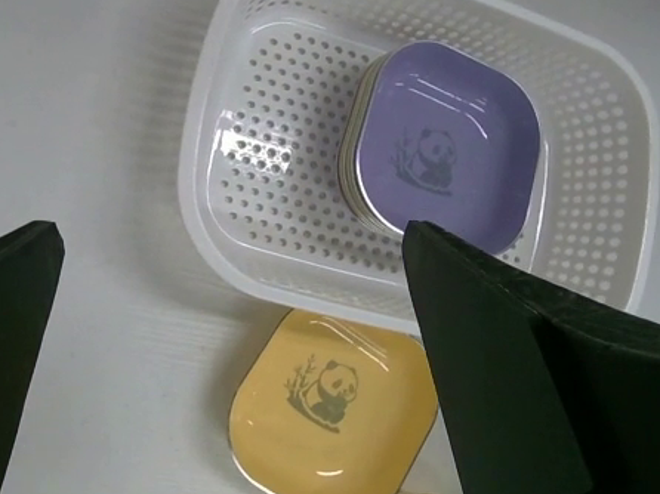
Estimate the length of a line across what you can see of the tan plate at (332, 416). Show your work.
True size: about 13.5 cm
Edges: (252, 368), (415, 457)
Size in pixels = sqrt((415 - 252)^2 + (457 - 368)^2) = 186 px
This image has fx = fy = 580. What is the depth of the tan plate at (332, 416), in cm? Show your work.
Depth = focal length * true size / size in pixels = 580 * 13.5 / 186 = 42.1 cm
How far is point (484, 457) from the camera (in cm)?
10.2
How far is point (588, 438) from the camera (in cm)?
7.0
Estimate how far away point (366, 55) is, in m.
0.469
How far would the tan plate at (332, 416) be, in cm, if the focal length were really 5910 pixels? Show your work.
Depth = focal length * true size / size in pixels = 5910 * 13.5 / 186 = 429.0 cm
